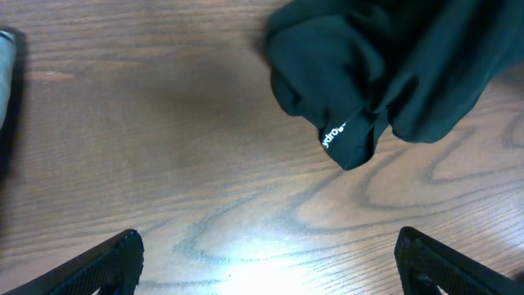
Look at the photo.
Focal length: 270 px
- gap between jaw tips and the cloth at pixel (8, 47)?
(a) 331 mm
(b) 542 mm
- a
- gap between jaw tips and the black garment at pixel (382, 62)?
(a) 616 mm
(b) 307 mm
(c) 1235 mm
- b
